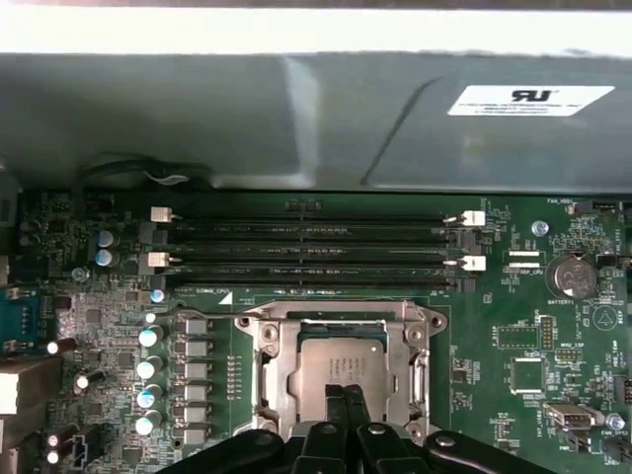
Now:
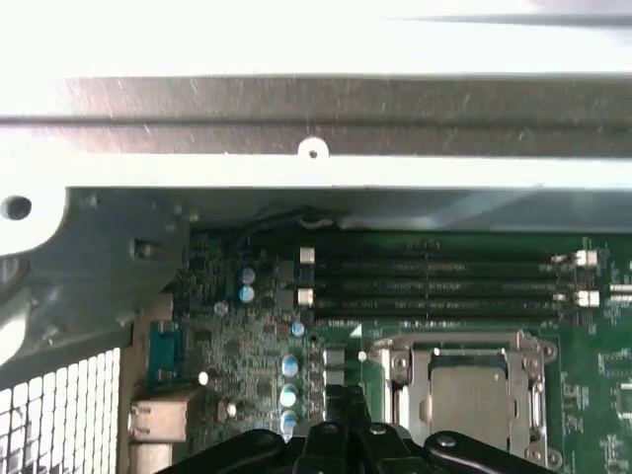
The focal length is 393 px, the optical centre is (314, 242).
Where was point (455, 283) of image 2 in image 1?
[336, 248]
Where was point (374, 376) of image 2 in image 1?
[245, 348]
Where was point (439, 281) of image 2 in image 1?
[318, 245]
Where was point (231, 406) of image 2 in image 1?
[81, 377]
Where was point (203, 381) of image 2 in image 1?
[53, 351]
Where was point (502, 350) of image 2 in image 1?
[382, 320]
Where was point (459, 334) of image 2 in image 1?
[338, 303]
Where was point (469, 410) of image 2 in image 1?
[343, 385]
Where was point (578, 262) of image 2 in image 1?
[465, 223]
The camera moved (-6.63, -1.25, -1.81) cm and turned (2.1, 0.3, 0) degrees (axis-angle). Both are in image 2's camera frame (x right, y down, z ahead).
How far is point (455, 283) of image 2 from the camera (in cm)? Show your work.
Match in image 1: (336, 248)
Lens distortion: small
Corrected for the turn = (336, 248) rotated by (-2.1, -0.3, 0) degrees = (334, 262)
Parallax in x = 334 - 455 = -121 px
Pixels from centre = 334 - 314 = 20 px
Depth = (focal length · move right - pixels from centre · move ahead) / parallax = (393 · (-6.63) - 20 · (-1.81)) / (-121) = (-2605.59 - (-36.2)) / (-121) = -2569.39 / (-121) = 21.2 cm
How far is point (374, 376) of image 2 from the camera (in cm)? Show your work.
Match in image 1: (245, 348)
Lens distortion: small
Corrected for the turn = (245, 348) rotated by (-2.1, -0.3, 0) degrees = (242, 364)
Parallax in x = 242 - 374 = -132 px
Pixels from centre = 242 - 314 = -72 px
Depth = (focal length · move right - pixels from centre · move ahead) / parallax = (393 · (-6.63) - (-72) · (-1.81)) / (-132) = (-2605.59 - 130.32) / (-132) = -2735.91 / (-132) = 20.7 cm
